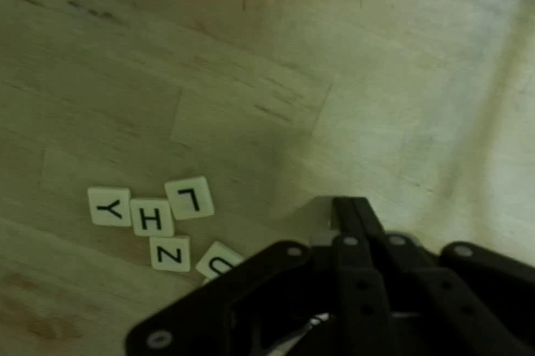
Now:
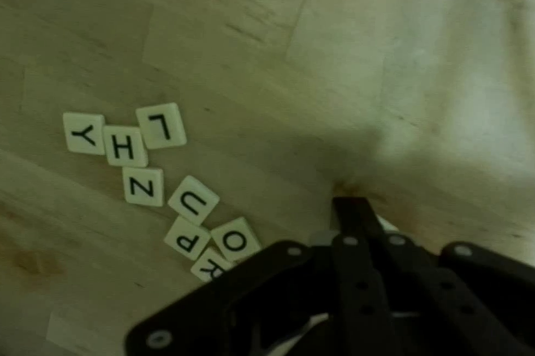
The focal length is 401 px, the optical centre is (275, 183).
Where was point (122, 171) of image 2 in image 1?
[149, 241]
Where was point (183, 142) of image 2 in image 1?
[211, 212]
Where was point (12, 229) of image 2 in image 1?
[27, 298]
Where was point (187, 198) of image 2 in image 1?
[215, 263]
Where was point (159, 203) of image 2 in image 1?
[186, 268]
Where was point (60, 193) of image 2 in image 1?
[80, 262]
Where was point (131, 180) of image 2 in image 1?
[159, 248]
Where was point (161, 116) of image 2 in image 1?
[190, 190]
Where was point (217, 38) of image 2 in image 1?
[246, 118]
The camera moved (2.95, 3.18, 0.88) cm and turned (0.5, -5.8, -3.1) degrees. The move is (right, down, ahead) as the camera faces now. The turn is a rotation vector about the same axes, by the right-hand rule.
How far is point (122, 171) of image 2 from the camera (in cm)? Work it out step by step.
In image 1: (149, 241)
Lens distortion: small
Corrected for the turn = (149, 241) rotated by (-0.5, 5.8, 3.1) degrees = (189, 237)
Shift in x = 189 - 122 = 67 px
Pixels from centre = 189 - 275 = -86 px
Depth = (focal length * move right - pixels from centre * move ahead) / shift = (401 * 2.95 - (-86) * 0.88) / 67 = (1182.95 - (-75.68)) / 67 = 1258.63 / 67 = 18.8 cm
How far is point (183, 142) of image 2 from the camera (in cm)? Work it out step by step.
In image 1: (211, 212)
Lens distortion: small
Corrected for the turn = (211, 212) rotated by (-0.5, 5.8, 3.1) degrees = (251, 213)
Shift in y = 213 - 142 = 71 px
Pixels from centre = 213 - 183 = 30 px
Depth = (focal length * move down - pixels from centre * move ahead) / shift = (401 * 3.18 - 30 * 0.88) / 71 = (1275.18 - 26.4) / 71 = 1248.78 / 71 = 17.6 cm
